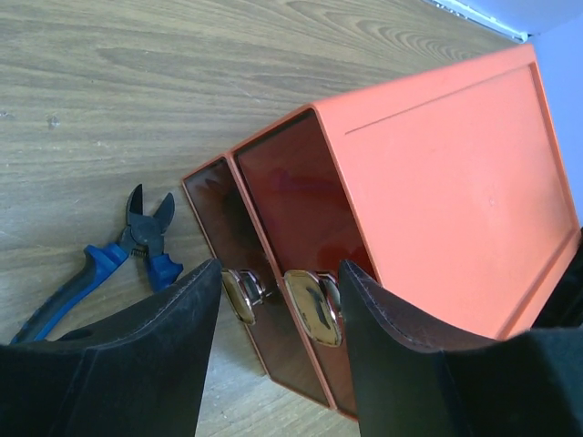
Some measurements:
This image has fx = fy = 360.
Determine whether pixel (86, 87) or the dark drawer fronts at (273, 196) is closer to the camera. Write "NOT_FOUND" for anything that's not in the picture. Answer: I'd say the dark drawer fronts at (273, 196).
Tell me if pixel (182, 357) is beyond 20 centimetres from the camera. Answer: No
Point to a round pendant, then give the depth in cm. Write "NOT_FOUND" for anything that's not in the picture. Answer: NOT_FOUND
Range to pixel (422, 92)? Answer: Maybe 16.7 centimetres.
